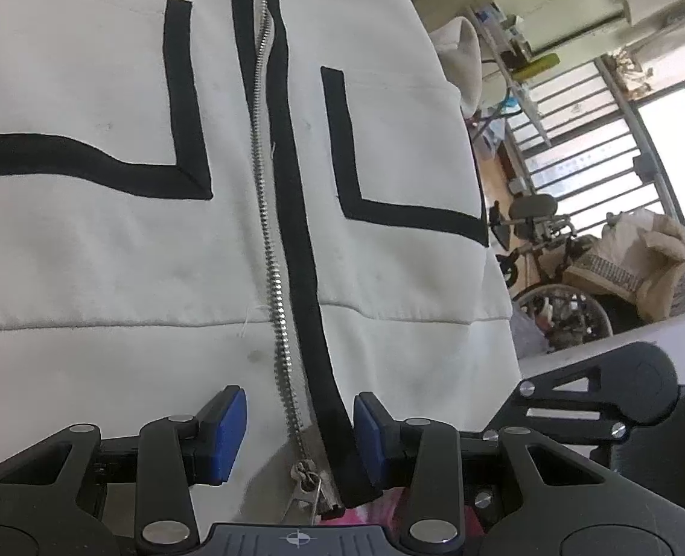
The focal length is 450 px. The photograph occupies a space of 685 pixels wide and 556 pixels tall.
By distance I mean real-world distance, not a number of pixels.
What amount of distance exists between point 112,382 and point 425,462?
4.04 inches

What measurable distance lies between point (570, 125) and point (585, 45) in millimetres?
933

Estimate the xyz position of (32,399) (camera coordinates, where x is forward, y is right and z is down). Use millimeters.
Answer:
(111, -94, 36)

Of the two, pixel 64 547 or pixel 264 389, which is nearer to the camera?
pixel 64 547

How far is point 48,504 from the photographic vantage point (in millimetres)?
62

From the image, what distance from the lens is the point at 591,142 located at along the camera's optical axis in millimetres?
2821

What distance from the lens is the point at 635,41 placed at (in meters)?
1.889

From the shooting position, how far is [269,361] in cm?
18.2

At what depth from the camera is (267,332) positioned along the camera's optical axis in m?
0.188

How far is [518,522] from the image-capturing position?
0.067 m

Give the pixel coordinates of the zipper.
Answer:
[265, 140]

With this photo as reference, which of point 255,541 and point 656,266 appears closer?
point 255,541

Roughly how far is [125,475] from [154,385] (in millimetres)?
54

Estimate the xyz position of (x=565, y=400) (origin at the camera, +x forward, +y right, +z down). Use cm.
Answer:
(23.2, 12.9, 6.8)

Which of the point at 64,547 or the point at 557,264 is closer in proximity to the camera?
the point at 64,547

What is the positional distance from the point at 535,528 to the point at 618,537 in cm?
1.6

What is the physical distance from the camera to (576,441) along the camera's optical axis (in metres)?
0.219

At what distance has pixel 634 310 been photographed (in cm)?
127.5
